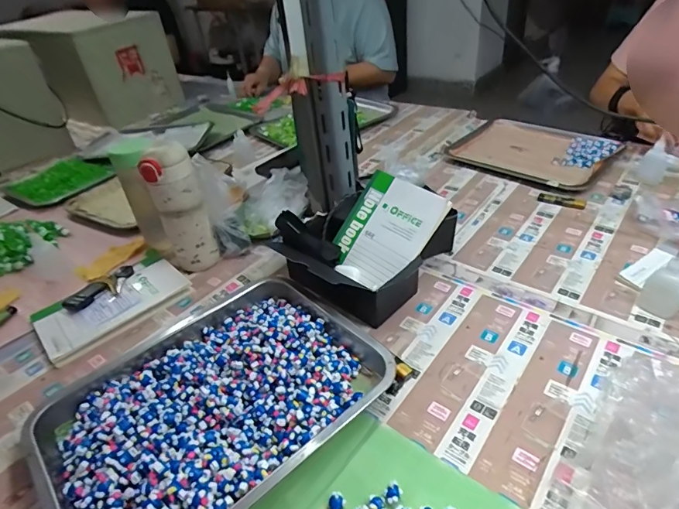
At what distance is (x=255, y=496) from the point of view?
1.270ft

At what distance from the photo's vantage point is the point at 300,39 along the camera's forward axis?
23.38 inches

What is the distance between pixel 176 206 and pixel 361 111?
778 millimetres

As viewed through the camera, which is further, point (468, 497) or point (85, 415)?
point (85, 415)

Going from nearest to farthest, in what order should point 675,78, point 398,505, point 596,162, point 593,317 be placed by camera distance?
point 398,505, point 593,317, point 596,162, point 675,78

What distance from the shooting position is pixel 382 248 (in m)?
0.64

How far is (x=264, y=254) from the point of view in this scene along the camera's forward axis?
2.413 ft

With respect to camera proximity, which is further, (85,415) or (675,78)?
(675,78)

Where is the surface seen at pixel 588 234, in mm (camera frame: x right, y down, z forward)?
(413, -34, 728)

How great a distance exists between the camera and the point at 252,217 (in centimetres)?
78.3

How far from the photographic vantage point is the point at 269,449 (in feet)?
1.47

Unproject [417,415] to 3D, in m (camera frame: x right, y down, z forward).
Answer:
(0.087, 0.178, 0.485)

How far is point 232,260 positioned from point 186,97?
4.397 feet

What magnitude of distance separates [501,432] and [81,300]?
2.011ft

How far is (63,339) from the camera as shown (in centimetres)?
62.0

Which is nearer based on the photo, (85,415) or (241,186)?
(85,415)

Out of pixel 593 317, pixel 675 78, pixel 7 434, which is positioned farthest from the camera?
pixel 675 78

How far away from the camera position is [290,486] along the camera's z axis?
0.43 meters

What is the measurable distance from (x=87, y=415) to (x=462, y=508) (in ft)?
1.35

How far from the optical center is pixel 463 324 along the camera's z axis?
589mm

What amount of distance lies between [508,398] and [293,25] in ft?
1.74

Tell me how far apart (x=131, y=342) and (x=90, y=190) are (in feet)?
2.27

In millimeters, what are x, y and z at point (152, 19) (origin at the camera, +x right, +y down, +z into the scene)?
(-578, -725, 1352)
